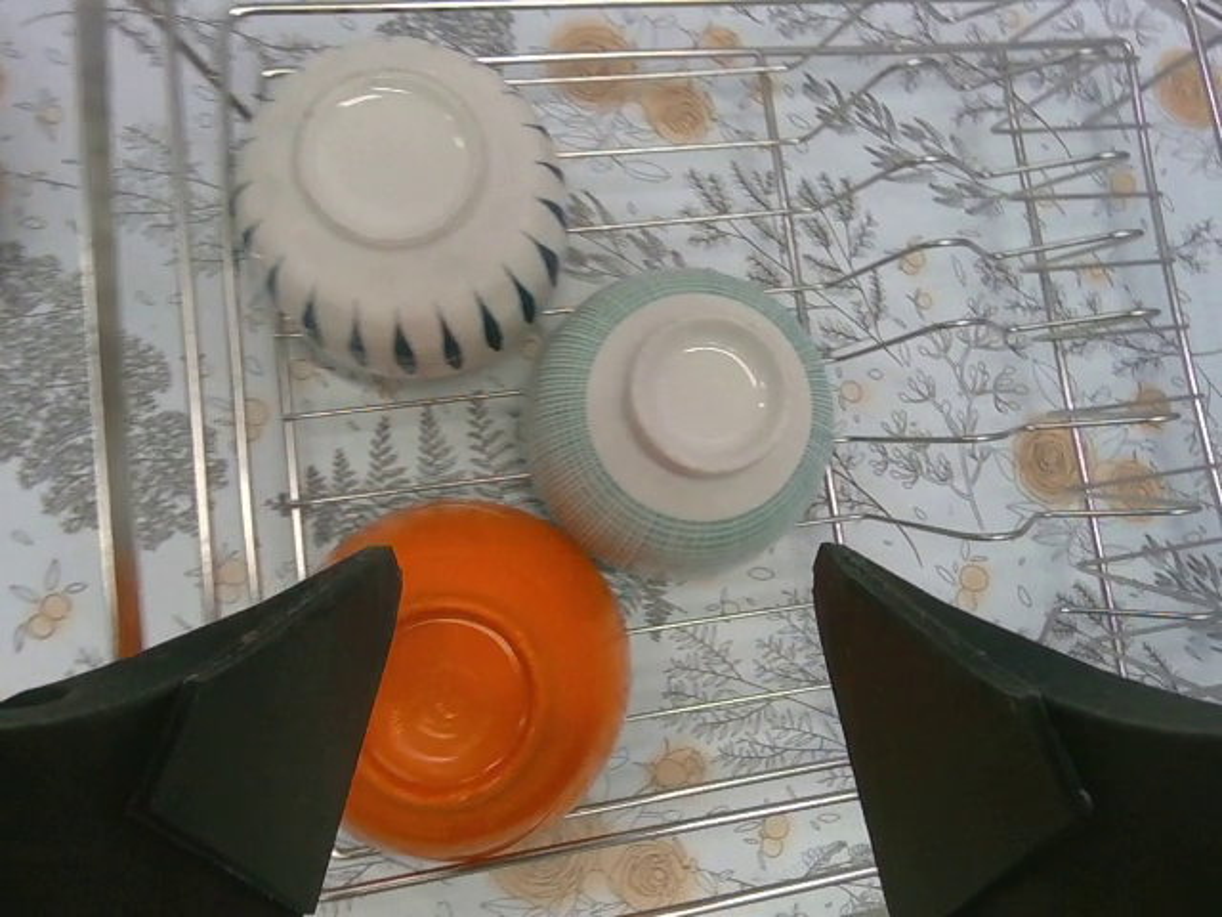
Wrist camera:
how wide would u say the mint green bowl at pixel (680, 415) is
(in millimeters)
About 99 mm across.
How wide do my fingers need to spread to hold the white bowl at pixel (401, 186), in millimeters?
roughly 100 mm
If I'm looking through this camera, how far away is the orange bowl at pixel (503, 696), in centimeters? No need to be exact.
Estimated at 20 cm.
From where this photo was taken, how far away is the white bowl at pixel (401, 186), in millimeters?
It's about 218 mm away.
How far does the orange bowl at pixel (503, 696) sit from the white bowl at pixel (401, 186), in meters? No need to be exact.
0.15 m or so.
